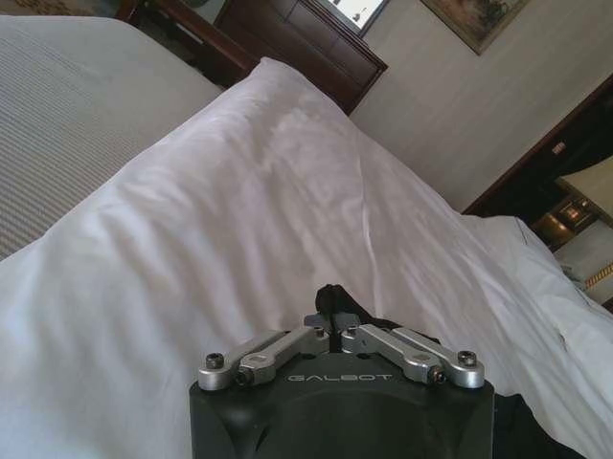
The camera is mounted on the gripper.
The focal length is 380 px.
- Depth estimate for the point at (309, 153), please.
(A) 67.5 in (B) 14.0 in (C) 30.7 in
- C
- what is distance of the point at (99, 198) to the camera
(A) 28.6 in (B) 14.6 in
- B
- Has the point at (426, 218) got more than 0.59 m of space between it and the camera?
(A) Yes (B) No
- A
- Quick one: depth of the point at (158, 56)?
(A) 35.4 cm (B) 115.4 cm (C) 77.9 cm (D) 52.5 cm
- B
